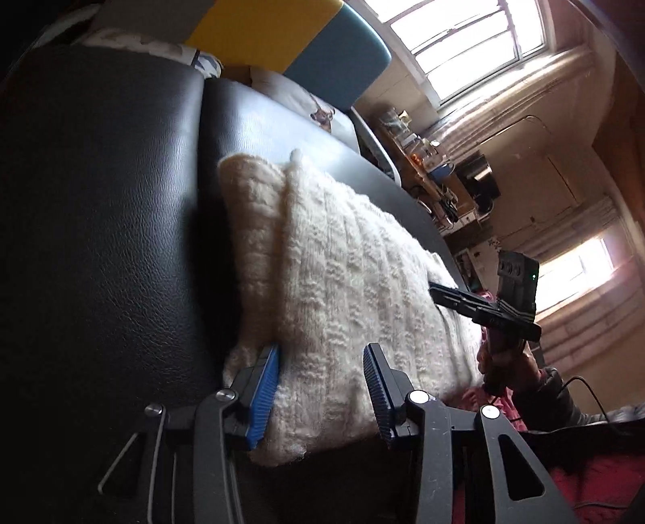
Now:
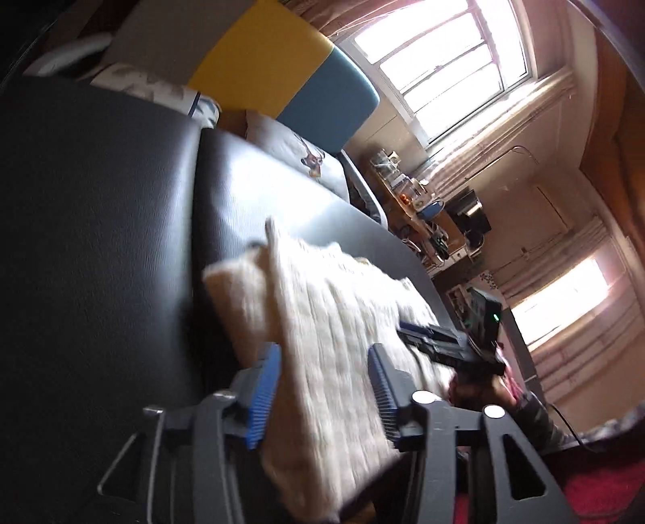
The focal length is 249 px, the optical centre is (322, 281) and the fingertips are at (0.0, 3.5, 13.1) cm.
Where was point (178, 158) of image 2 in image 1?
[182, 103]
